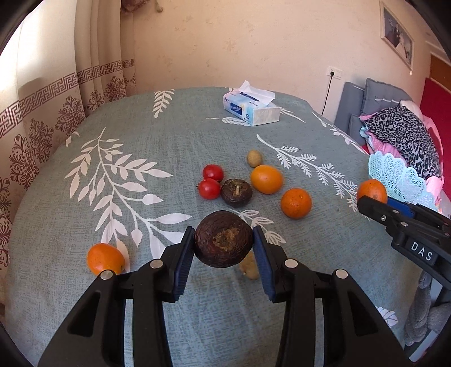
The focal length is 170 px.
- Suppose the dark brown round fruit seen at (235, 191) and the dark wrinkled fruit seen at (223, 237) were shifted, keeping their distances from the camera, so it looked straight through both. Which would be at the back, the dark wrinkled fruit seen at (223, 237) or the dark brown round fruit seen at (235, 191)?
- the dark brown round fruit
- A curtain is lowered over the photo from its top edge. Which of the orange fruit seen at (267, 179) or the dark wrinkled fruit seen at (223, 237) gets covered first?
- the orange fruit
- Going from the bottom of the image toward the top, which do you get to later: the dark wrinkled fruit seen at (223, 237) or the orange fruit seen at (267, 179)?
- the orange fruit
